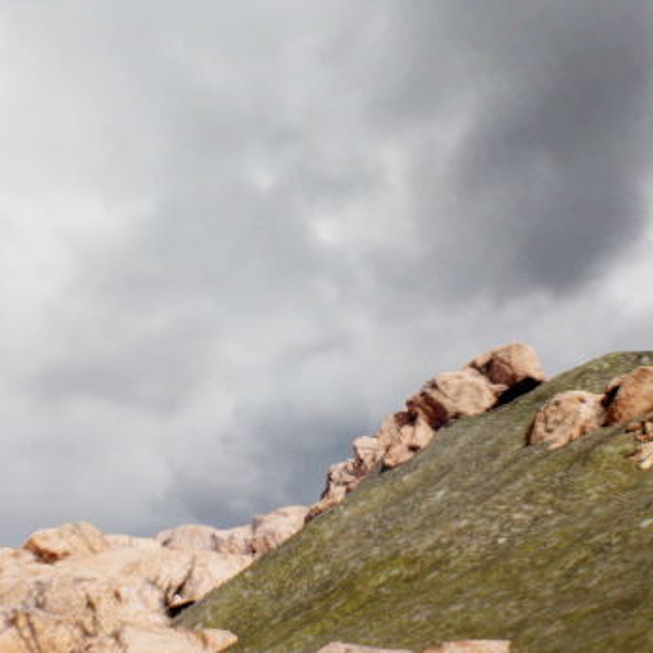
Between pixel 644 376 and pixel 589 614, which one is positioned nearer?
pixel 589 614

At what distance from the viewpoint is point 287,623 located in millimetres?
51430

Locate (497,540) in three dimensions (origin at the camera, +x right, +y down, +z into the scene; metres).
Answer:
(13.34, 17.51, 48.68)

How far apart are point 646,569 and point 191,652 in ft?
85.0

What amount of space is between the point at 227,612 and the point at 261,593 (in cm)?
500

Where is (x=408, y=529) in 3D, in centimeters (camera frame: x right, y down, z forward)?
(927, 2452, 7107)

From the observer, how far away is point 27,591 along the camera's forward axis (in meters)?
68.4

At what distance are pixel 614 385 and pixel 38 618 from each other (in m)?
73.6

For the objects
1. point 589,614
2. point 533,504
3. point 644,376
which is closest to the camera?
point 589,614

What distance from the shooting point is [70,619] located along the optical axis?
2675 inches

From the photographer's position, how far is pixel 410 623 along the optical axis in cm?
3019

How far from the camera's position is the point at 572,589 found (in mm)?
24601

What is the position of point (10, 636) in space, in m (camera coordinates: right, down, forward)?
(-36.58, 36.08, 63.87)

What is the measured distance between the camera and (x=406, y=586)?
4580 cm

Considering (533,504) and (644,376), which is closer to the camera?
(533,504)

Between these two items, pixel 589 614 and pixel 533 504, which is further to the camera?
pixel 533 504

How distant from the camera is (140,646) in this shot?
33674mm

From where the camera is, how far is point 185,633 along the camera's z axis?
61.1 meters

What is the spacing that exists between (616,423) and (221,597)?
51548 millimetres

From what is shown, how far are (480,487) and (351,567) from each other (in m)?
18.2

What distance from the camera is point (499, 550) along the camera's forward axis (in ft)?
146

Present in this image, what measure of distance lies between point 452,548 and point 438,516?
1843 centimetres

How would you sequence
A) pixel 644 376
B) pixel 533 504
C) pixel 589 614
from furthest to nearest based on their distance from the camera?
pixel 644 376, pixel 533 504, pixel 589 614
